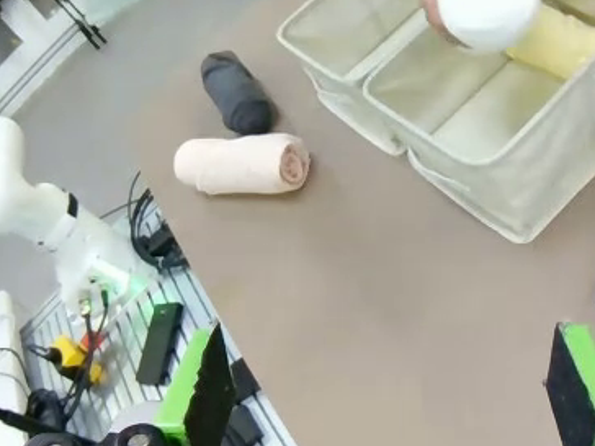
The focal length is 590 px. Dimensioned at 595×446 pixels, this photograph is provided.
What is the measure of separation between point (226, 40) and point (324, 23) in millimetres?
392

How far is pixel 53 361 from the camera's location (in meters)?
1.021

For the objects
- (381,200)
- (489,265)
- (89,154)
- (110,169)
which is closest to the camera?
(489,265)

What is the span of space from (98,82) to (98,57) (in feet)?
1.106

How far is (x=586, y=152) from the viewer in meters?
0.557

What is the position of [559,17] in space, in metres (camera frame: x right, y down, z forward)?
(0.310, -0.246, 0.631)

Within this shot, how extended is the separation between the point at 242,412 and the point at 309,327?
236 mm

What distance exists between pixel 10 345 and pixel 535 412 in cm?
108.9

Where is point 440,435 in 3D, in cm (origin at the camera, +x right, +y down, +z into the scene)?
(13.4, 21.0, 54.4)

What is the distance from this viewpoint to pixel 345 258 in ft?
2.356

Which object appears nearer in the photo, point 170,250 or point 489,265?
point 489,265

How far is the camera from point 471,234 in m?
0.641

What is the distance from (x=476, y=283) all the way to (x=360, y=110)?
0.272m

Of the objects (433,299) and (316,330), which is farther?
(316,330)

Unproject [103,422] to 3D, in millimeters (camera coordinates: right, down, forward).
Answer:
(-355, 360, 1000)

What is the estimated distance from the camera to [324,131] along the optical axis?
862mm

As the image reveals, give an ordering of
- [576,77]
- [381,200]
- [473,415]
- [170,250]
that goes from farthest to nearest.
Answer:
[170,250] → [381,200] → [473,415] → [576,77]

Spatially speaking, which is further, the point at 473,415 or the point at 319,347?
the point at 319,347

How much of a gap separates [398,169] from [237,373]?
1.293 feet

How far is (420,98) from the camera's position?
70.1 cm

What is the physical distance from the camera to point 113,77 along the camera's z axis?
3.545 metres

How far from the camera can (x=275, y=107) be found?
958mm

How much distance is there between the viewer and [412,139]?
606 millimetres
